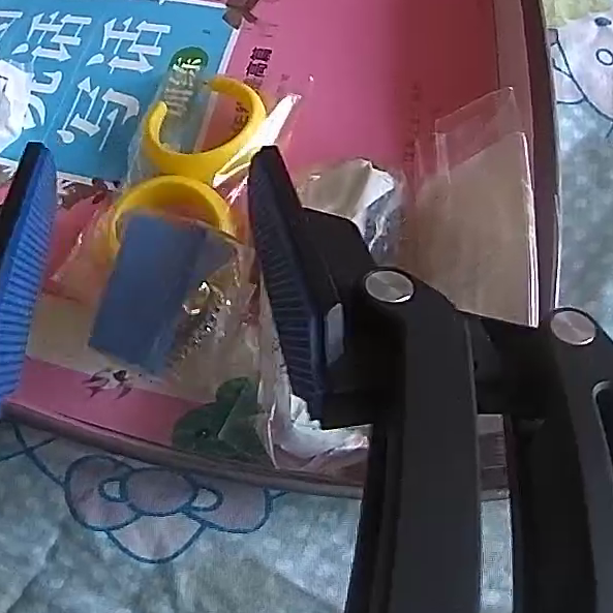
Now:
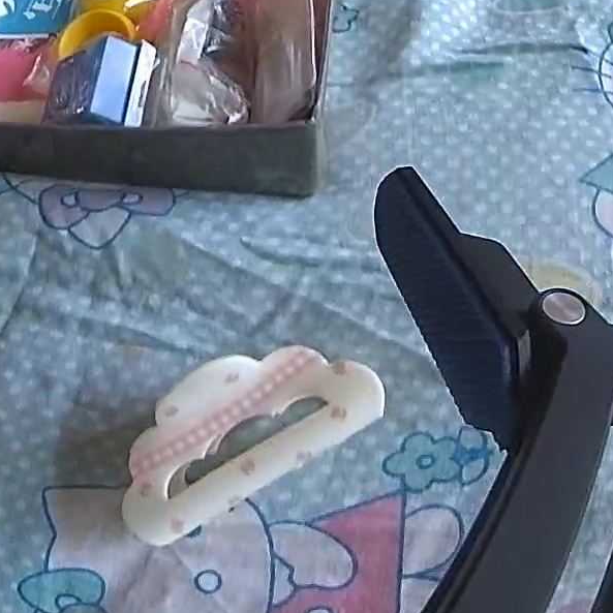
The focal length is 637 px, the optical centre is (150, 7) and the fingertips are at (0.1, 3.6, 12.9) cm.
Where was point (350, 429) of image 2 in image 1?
out of view
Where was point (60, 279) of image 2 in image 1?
[90, 581]
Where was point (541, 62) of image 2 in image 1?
out of view
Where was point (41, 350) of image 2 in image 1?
out of view
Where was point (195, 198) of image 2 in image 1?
[299, 506]
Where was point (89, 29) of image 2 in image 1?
[159, 207]
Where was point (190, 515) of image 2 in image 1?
out of view
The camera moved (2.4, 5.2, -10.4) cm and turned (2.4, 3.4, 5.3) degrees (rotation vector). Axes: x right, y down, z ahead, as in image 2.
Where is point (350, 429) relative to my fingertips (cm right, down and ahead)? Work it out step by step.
Same point in image 1: out of view, so can't triangulate
Depth by eye ~ 12.9 cm
Right of the camera ~ 5.1 cm
Down from the camera ~ 10.7 cm
Offset = (right, down, depth) - fingertips = (5.1, 10.7, 12.9) - (0.1, 3.6, 12.9) = (5.0, 7.1, 0.0) cm
Between the fingers? no
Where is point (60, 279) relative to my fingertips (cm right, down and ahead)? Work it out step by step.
Same point in image 1: (90, 581)
Lens distortion: too large to triangulate
Depth by eye ~ 20.3 cm
Right of the camera ~ -3.1 cm
Down from the camera ~ 9.4 cm
Offset = (right, down, depth) - fingertips = (-3.1, 9.4, 20.3) - (0.1, 3.6, 12.9) = (-3.2, 5.8, 7.4) cm
Between the fingers? no
